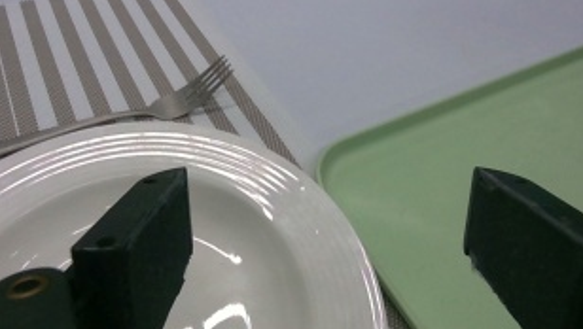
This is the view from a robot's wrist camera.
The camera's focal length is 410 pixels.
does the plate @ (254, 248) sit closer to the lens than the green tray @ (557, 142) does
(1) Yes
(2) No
(1) Yes
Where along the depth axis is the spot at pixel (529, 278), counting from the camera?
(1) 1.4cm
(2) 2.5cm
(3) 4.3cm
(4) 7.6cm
(4) 7.6cm
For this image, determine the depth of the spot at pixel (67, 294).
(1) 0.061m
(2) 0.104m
(1) 0.061m
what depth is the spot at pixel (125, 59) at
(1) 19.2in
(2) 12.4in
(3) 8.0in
(2) 12.4in
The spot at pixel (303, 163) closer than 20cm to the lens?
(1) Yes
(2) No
(2) No
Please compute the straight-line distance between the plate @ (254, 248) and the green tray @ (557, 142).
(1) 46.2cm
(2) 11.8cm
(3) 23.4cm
(3) 23.4cm
